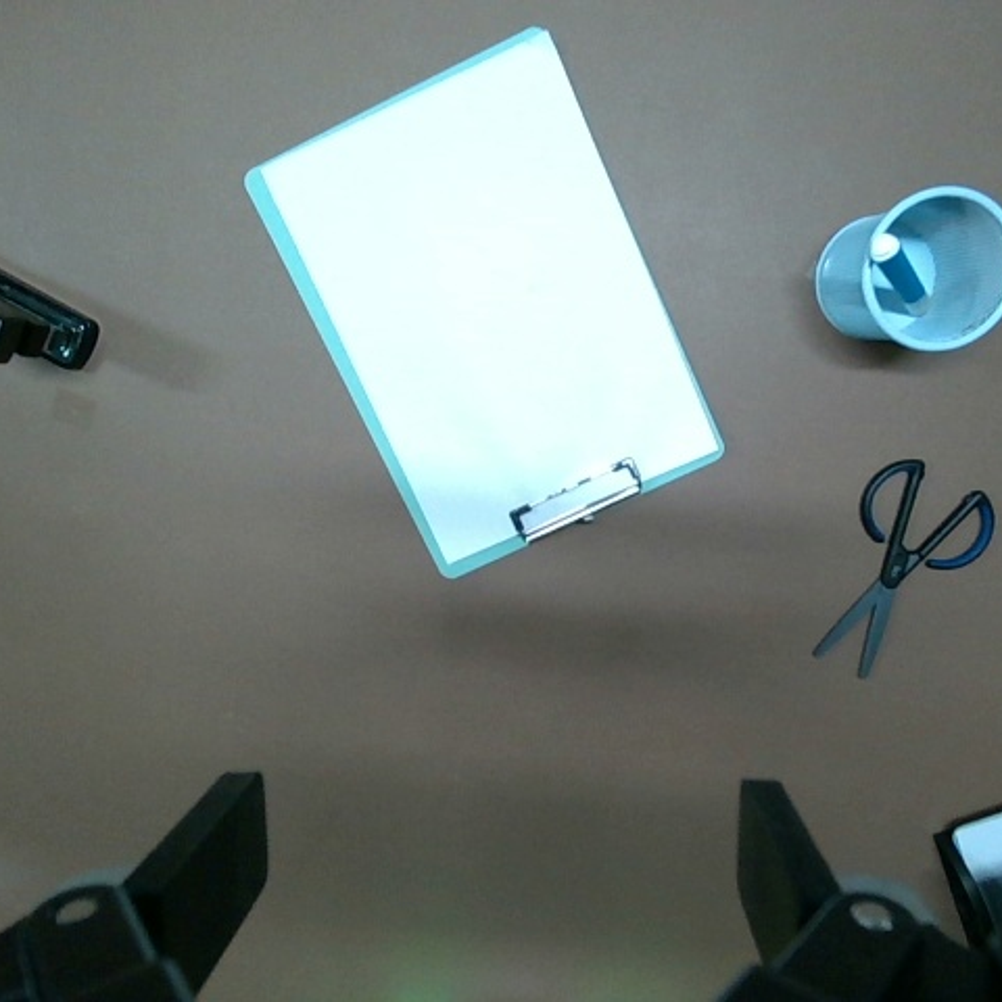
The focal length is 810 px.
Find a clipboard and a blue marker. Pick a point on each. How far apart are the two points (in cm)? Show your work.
Clipboard: at (454, 239), depth ≈ 54.3 cm
Blue marker: at (913, 287), depth ≈ 51.8 cm
Gap in the image plane ≈ 30.1 cm
Depth gap = 54.3 − 51.8 = 2.5 cm
Total distance = √(gap in the image plane² + depth gap²) = √(30.1² + 2.5²) = 30.2 cm
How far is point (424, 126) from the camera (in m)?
0.530
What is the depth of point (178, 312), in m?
0.555
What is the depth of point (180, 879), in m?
0.116
